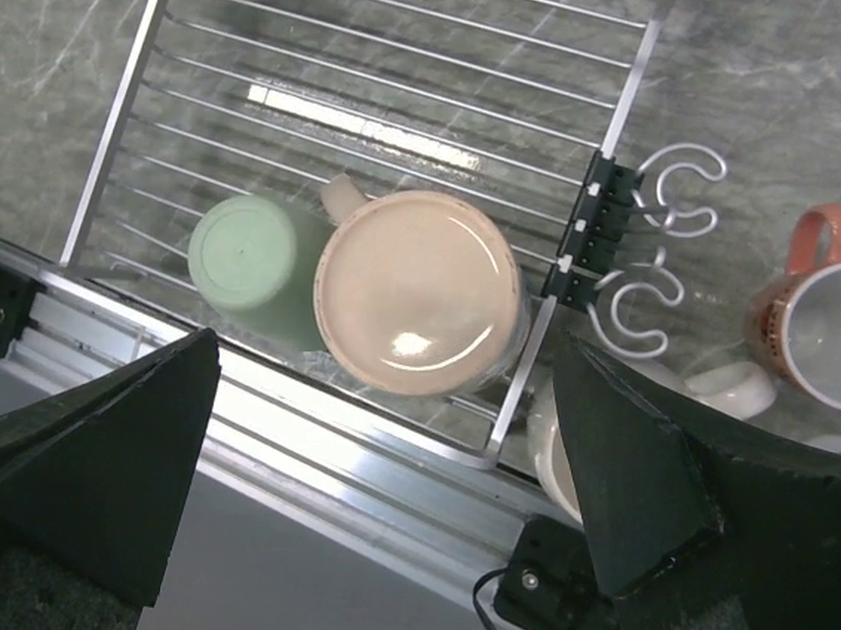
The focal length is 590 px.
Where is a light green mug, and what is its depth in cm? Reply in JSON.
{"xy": [255, 261], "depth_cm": 25.6}
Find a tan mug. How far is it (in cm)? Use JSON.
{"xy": [419, 294], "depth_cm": 20.8}
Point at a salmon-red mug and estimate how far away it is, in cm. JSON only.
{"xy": [807, 323], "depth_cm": 33.9}
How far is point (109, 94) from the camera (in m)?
0.45
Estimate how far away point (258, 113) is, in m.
0.42
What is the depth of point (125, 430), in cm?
10.1
